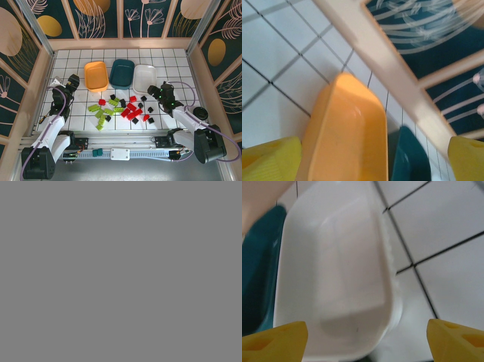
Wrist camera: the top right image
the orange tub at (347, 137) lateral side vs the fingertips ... left
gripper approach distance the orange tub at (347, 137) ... 19.7 cm
